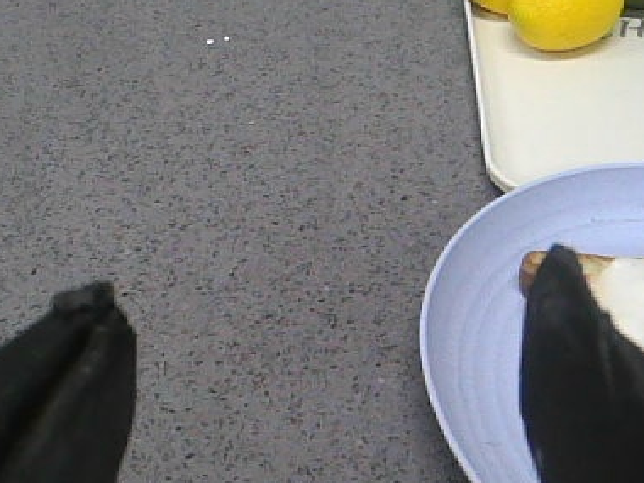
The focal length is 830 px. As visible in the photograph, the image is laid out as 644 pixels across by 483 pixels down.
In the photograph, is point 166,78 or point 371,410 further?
point 166,78

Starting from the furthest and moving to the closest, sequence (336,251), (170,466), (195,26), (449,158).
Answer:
1. (195,26)
2. (449,158)
3. (336,251)
4. (170,466)

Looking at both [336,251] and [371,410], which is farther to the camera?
[336,251]

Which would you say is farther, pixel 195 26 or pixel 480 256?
pixel 195 26

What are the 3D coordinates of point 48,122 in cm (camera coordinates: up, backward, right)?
(7.1, -49.7, -16.3)

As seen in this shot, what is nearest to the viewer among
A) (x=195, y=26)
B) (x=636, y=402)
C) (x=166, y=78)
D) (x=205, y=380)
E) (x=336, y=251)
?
(x=636, y=402)

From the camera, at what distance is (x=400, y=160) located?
1.496ft

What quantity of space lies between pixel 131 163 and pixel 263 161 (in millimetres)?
74

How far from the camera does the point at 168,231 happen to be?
0.421m

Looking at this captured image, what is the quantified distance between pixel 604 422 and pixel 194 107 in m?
0.436

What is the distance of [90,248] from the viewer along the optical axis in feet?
1.358

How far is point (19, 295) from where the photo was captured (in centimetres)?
39.3

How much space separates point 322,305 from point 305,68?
20.7 centimetres

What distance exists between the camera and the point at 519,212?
381 millimetres

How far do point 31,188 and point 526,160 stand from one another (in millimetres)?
267

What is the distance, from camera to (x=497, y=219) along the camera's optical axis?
0.376 m

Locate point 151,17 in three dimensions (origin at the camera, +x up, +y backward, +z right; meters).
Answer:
(0.161, -0.593, -0.123)

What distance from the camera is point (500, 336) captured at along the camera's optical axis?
356mm

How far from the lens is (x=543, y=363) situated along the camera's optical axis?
0.358 ft

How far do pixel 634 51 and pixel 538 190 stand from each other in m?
0.198

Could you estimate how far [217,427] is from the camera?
1.099ft

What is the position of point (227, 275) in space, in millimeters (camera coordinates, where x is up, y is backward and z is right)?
(-16, -396, -44)

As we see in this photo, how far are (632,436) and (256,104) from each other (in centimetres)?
43.5
